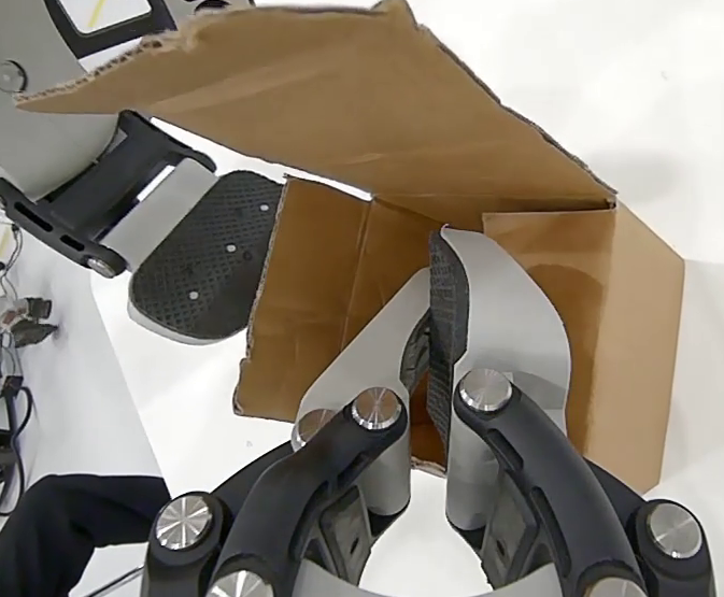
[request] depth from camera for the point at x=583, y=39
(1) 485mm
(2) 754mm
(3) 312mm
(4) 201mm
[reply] 4
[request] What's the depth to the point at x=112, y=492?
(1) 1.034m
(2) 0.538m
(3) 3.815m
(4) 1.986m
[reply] 1
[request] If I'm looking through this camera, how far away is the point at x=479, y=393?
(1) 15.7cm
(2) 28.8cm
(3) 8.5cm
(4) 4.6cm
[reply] 3
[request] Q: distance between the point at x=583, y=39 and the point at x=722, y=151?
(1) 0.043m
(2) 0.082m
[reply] 2
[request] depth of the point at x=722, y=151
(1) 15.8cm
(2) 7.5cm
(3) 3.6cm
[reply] 1
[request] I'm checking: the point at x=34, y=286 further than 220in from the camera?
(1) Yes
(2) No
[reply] 2
